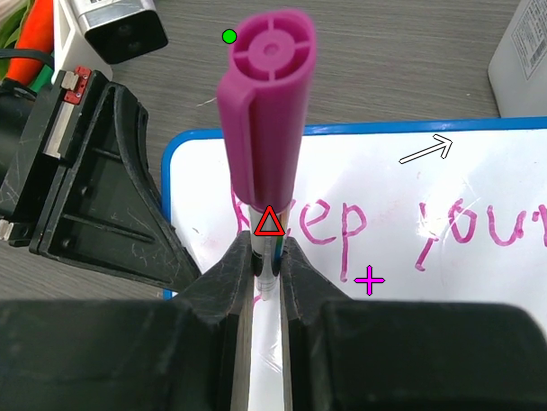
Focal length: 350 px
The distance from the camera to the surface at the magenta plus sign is 184 mm.
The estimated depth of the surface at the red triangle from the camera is 87 mm.
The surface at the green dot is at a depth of 407 mm.
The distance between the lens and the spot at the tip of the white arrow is 169 mm.
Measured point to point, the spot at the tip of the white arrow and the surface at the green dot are 321 mm apart.
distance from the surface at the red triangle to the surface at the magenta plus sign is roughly 115 mm
